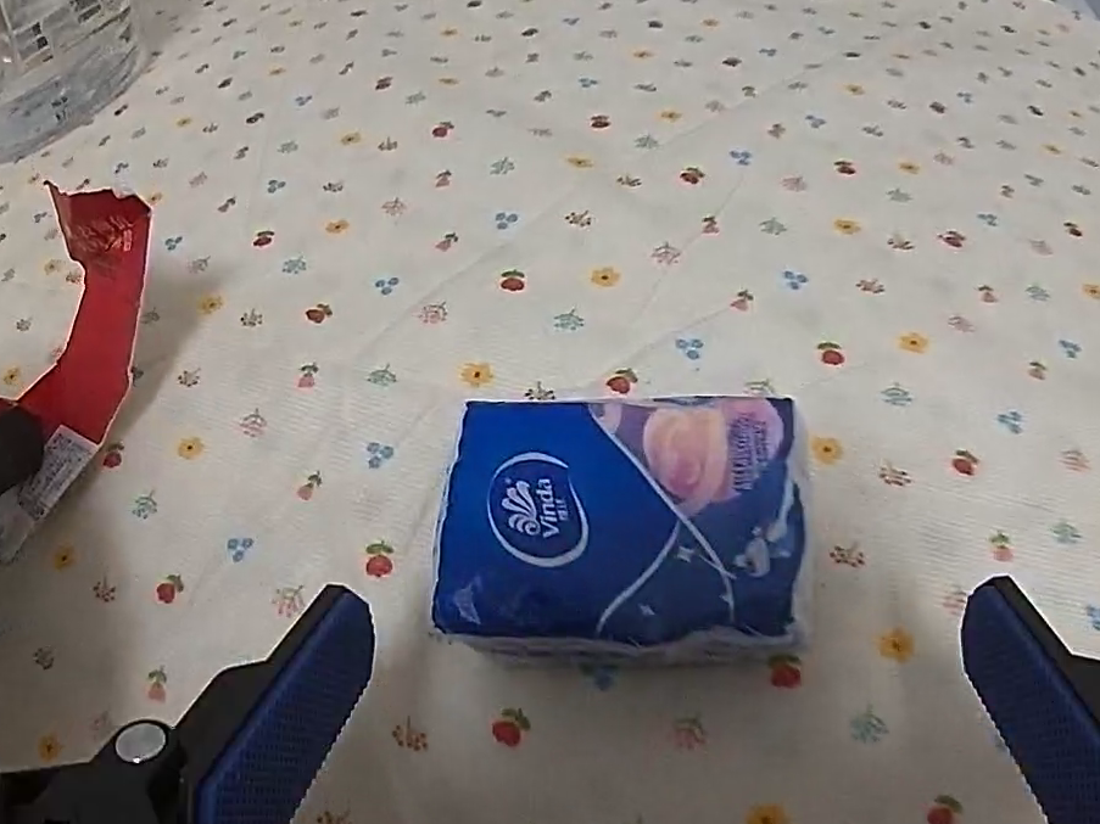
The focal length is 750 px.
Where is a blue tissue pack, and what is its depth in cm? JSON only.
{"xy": [599, 528], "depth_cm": 14.2}
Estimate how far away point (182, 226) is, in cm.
21.7
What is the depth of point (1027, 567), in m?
0.161
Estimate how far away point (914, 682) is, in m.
0.144
